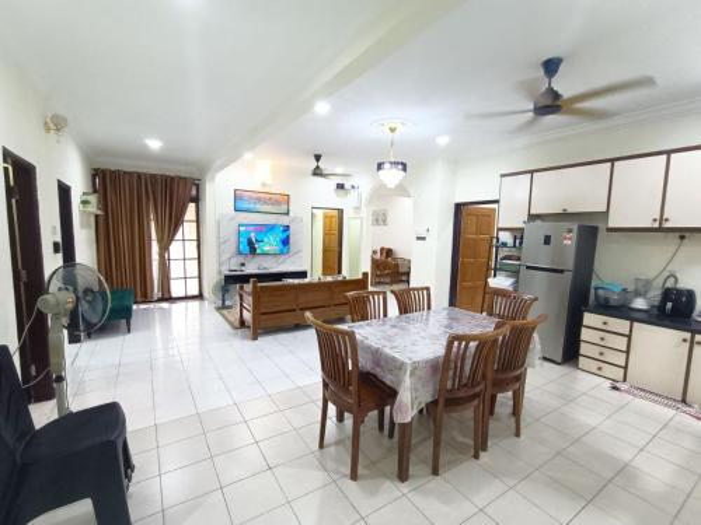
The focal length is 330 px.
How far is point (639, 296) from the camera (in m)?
3.26
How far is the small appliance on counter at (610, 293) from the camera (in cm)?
334.4
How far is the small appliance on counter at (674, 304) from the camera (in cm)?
293.6
